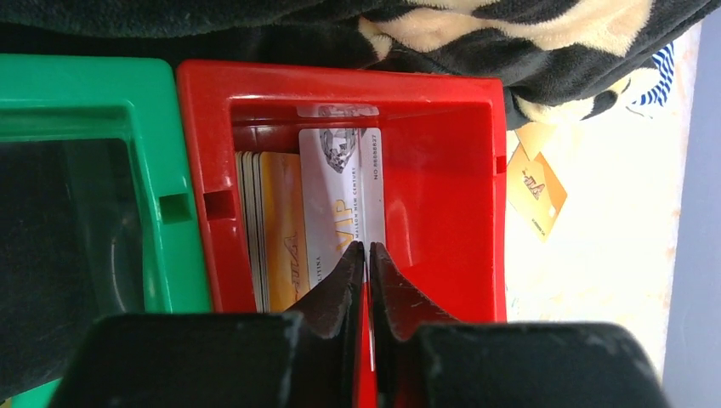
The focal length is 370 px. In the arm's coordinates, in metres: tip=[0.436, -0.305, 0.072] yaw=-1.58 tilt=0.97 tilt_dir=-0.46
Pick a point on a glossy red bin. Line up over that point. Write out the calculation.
Glossy red bin: at (439, 119)
Where the gripper would land: (331, 242)
Error right in the image ≈ 0.035 m
Error up in the image ≈ 0.056 m
Image right, in the arm's axes = (cos(yaw), sin(yaw)) = (cos(-1.58), sin(-1.58)) = (-0.009, -1.000)
Image up, in the arm's axes = (-sin(yaw), cos(yaw)) = (1.000, -0.009)
Move = error right × image right + error up × image up = 0.035 × (-0.009, -1.000) + 0.056 × (1.000, -0.009) = (0.056, -0.036) m
New position = tip + move = (0.436, -0.305) + (0.056, -0.036) = (0.492, -0.341) m
Distance to move = √(0.056² + (-0.036)²) = 0.067 m
Already lined up (within 0.02 m)? 0.067 ≥ 0.02, so no
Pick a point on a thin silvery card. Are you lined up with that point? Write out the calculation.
Thin silvery card: at (329, 144)
Where the gripper would land: (331, 242)
Error right in the image ≈ -0.002 m
Error up in the image ≈ 0.046 m
Image right, in the arm's axes = (cos(yaw), sin(yaw)) = (cos(-1.58), sin(-1.58)) = (-0.009, -1.000)
Image up, in the arm's axes = (-sin(yaw), cos(yaw)) = (1.000, -0.009)
Move = error right × image right + error up × image up = -0.002 × (-0.009, -1.000) + 0.046 × (1.000, -0.009) = (0.046, 0.002) m
New position = tip + move = (0.436, -0.305) + (0.046, 0.002) = (0.482, -0.303) m
Distance to move = √(0.046² + 0.002²) = 0.046 m
Lined up (within 0.02 m)? 0.046 ≥ 0.02, so no
